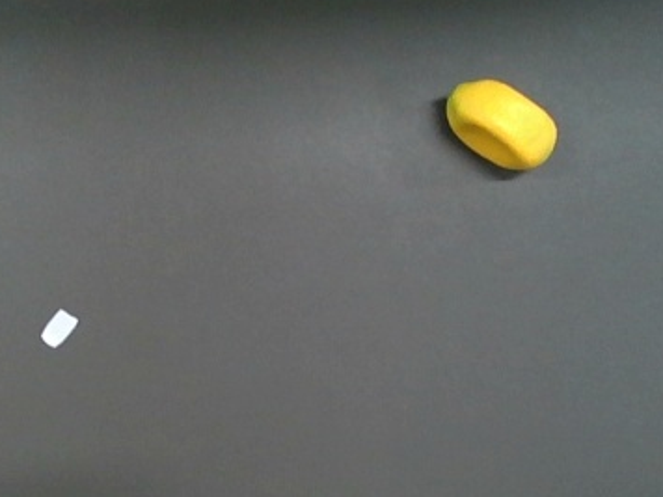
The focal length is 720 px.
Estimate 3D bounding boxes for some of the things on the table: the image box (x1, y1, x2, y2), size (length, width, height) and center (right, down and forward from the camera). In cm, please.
- yellow lemon: [447, 80, 557, 171]; [8.4, 4.9, 5.1]; [12.2, -8.9, 57.7] cm

